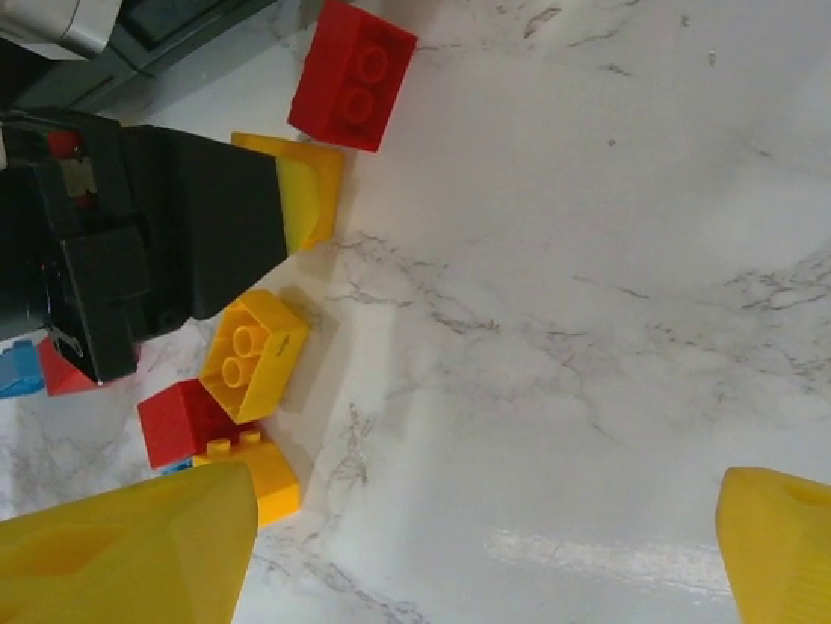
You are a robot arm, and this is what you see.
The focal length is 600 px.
[request] If crop_x is updated from the blue lego @ (18, 355)'s center x to the red lego @ (357, 61)'s center x, does the crop move toward the left or right?
[reply] right
[request] Horizontally in the camera view, the space between the blue lego @ (18, 355) and the yellow lego @ (260, 337) lies on which side of the yellow lego @ (260, 337), right or left?
[reply] left
[request] Towing the blue lego @ (18, 355) and the red lego @ (357, 61) away from the lens together, is the red lego @ (357, 61) the trailing one?
[reply] yes
[request] Which half of the frame is the better place to drop a tool that must not touch the yellow lego @ (260, 337), right or left?
[reply] right
[request] Suppose someone insists the red lego @ (357, 61) is not farther from the camera than the blue lego @ (18, 355). Are they wrong or right?
[reply] right
